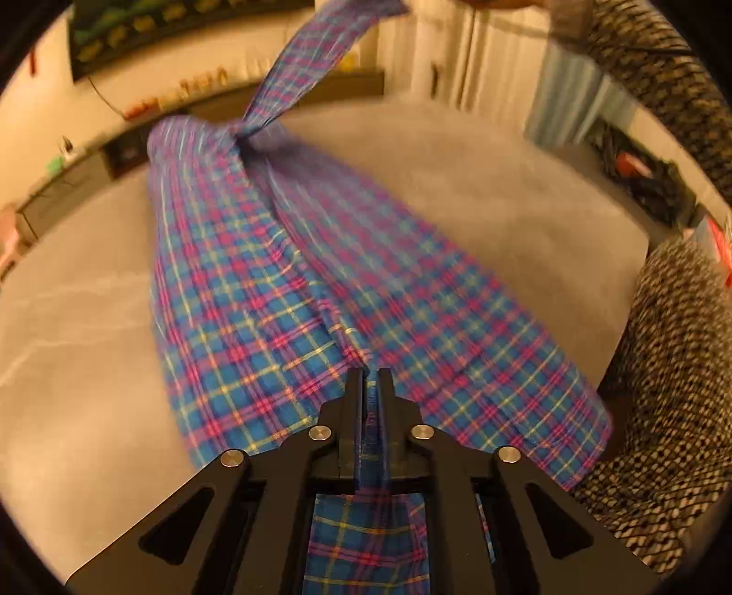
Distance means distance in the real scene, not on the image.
What distance separates the spot at column 422, row 337 from the spot at column 260, row 524?
Roughly 14.7 centimetres
The spot at column 260, row 524 and the spot at column 415, row 82: which of them is farther from the lens?
The spot at column 415, row 82
I wonder if the spot at column 422, row 337 is further away from the camera than the spot at column 218, row 101.
No
